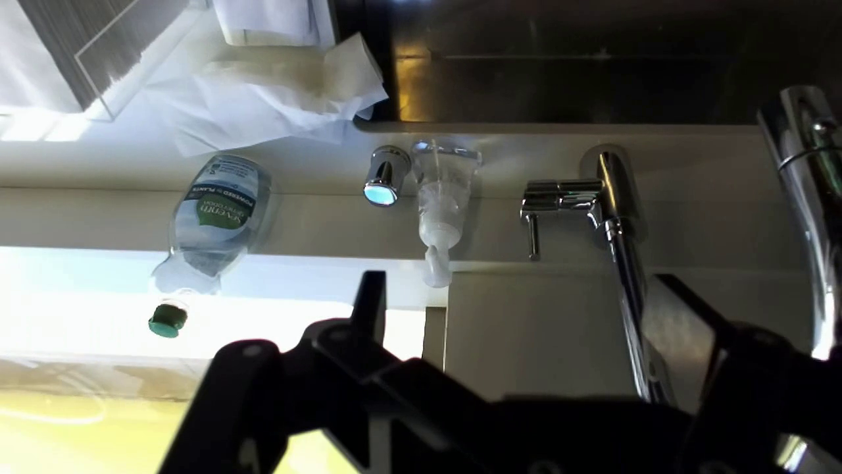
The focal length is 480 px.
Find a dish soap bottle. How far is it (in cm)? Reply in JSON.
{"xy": [220, 209], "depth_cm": 52.9}
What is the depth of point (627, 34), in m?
0.608
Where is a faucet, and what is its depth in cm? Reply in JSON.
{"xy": [597, 196], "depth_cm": 49.2}
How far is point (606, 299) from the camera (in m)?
0.534
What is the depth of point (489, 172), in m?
0.572
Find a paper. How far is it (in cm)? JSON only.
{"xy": [244, 104], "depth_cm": 47.2}
